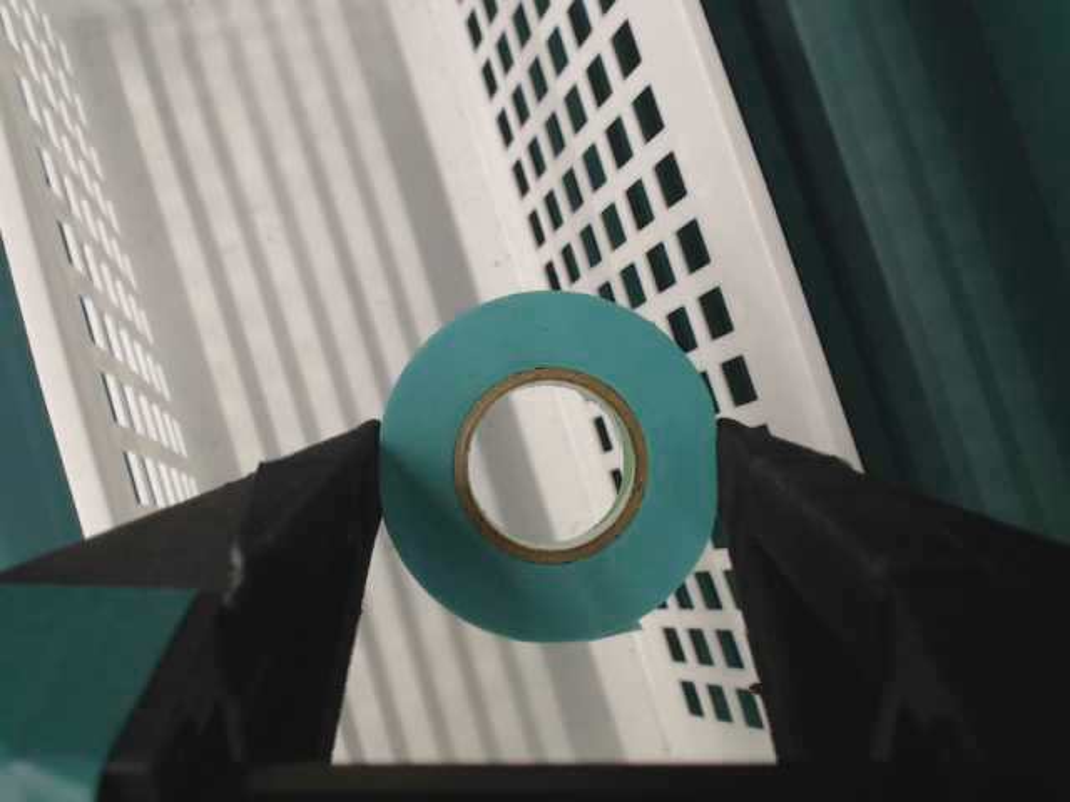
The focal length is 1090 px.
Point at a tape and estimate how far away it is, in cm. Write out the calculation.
Position in the image: (585, 588)
Opposite edges: (548, 293), (548, 640)
Apparent size = 640 - 293 = 347 px
Real size: about 5.1 cm
Depth = focal length * real size / apparent size = 1090 * 5.1 / 347 = 16.0 cm
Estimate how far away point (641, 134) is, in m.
0.249
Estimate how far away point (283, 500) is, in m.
0.114
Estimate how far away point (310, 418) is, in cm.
31.6
